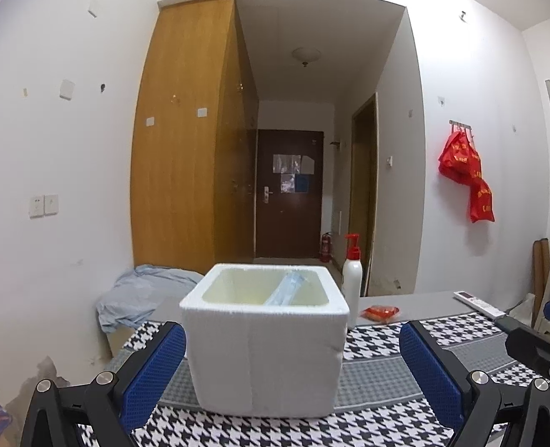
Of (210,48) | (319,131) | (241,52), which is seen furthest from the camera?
(319,131)

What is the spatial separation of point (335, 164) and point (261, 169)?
1.155 meters

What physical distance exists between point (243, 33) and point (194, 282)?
2.213 metres

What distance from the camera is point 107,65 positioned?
1019 mm

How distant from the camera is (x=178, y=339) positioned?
3.95 inches

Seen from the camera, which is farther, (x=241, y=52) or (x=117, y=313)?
(x=241, y=52)

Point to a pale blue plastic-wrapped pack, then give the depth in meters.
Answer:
(290, 289), 0.345 meters

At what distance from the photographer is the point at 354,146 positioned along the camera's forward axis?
111.89 inches

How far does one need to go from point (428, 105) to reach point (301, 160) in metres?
2.738

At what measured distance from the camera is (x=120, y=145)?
1333 millimetres

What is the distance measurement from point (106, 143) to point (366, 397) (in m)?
1.583

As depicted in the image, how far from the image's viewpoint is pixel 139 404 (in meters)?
0.061

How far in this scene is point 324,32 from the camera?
1.860 m

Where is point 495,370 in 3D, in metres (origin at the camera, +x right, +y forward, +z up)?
(0.391, 0.269, -0.252)

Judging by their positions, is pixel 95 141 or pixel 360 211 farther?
pixel 360 211

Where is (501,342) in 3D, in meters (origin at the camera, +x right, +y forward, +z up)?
(0.491, 0.346, -0.245)

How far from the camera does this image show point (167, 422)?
23.6 cm

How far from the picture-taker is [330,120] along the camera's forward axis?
153.54 inches

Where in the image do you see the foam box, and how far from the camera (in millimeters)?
(265,337), 243 millimeters
